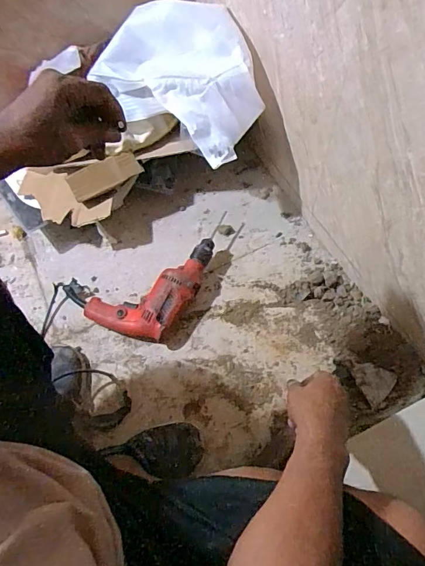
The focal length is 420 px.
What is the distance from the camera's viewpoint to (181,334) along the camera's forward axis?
33.39 inches

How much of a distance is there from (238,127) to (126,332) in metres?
0.453

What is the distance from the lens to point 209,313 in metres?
0.864

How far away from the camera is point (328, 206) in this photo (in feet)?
2.754

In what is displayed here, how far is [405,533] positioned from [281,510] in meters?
0.146

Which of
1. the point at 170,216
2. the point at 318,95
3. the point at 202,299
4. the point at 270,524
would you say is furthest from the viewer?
the point at 170,216

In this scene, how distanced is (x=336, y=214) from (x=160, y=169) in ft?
1.383

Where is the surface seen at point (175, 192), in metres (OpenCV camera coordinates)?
(-0.088, -0.216, 1.003)

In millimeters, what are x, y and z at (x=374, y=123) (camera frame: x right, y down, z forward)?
(239, -236, 622)

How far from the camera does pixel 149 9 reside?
82.5cm

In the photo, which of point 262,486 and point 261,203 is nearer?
point 262,486

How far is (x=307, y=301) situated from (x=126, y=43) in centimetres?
62.2

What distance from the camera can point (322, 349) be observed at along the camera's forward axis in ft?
2.643

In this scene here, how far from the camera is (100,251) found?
95.3 centimetres

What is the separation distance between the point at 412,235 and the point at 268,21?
1.498ft

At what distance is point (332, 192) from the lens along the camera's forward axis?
2.635ft

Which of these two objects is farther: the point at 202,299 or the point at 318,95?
the point at 202,299

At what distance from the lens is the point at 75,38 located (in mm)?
952

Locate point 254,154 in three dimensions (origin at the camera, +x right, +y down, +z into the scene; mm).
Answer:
(95, -292, 959)

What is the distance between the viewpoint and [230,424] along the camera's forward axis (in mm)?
761

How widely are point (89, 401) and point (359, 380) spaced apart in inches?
19.42

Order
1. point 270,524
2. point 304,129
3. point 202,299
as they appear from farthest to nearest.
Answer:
point 202,299 > point 304,129 > point 270,524

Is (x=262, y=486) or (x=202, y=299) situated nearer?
(x=262, y=486)
